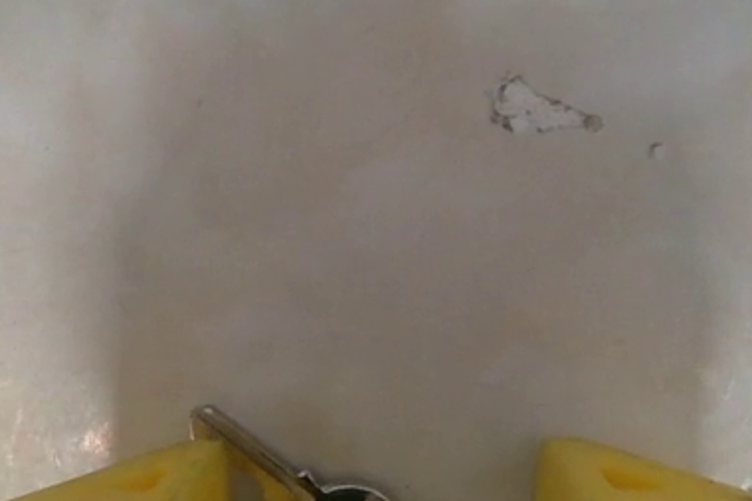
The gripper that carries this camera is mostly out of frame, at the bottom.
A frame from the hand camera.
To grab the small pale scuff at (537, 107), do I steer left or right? right
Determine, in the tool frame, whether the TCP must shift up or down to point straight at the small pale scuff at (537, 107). up
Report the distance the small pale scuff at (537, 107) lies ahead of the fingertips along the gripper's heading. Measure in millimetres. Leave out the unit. 10
